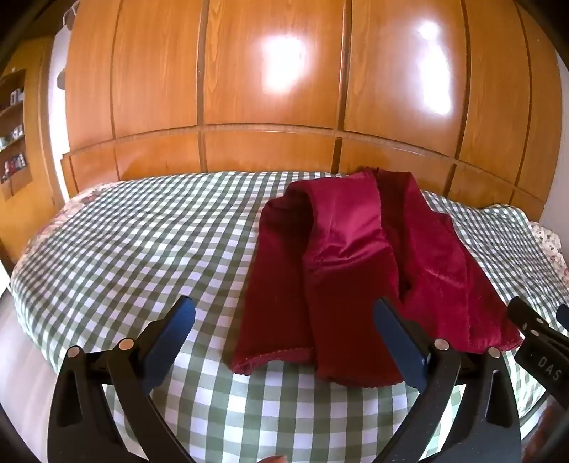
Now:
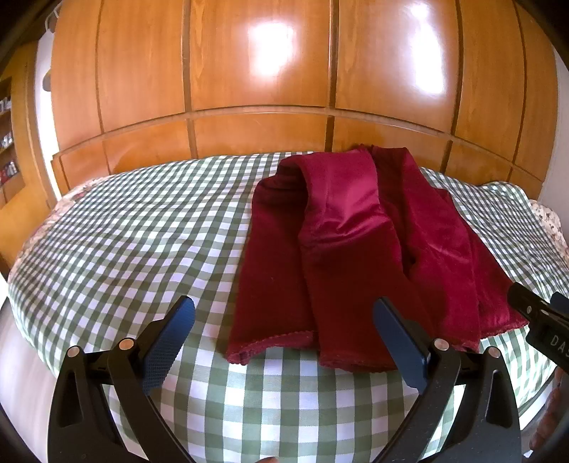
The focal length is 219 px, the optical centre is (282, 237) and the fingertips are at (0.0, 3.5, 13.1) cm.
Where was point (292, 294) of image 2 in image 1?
[294, 313]
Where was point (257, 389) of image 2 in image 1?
[258, 398]
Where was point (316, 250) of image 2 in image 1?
[318, 272]
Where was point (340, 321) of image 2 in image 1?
[337, 340]
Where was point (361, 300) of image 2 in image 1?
[358, 322]
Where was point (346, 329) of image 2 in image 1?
[342, 347]
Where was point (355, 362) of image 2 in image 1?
[349, 377]
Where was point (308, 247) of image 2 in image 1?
[311, 269]
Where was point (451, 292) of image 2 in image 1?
[443, 317]
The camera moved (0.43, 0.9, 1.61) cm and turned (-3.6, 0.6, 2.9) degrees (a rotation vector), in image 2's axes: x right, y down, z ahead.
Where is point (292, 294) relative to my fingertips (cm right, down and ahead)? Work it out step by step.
In image 1: (294, 313)
Lens distortion: small
Without the rotation = (294, 313) rotated by (3.6, -0.6, -2.9) degrees = (295, 297)
Shift in x = 295 - 292 = 3 px, too small to triangulate
Depth ≈ 20.1 cm
Right of the camera = (x - centre x) · depth / focal length = (292 - 282) · 20.1 / 219 = 0.9 cm
Down from the camera = (y - centre y) · depth / focal length = (294 - 237) · 20.1 / 219 = 5.2 cm
From the fingertips = (right, down, depth) - fingertips = (0.9, 5.2, 20.1) - (0.0, 3.5, 13.1) = (0.9, 1.7, 7.0) cm
Is that point where the fingertips would close? no
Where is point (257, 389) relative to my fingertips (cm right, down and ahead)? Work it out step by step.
In image 1: (258, 398)
Lens distortion: too large to triangulate
Depth ≈ 13.7 cm
Right of the camera ≈ -1.9 cm
Down from the camera ≈ 11.6 cm
From the fingertips = (right, down, depth) - fingertips = (-1.9, 11.6, 13.7) - (0.0, 3.5, 13.1) = (-1.9, 8.1, 0.6) cm
Is that point where the fingertips would close? no
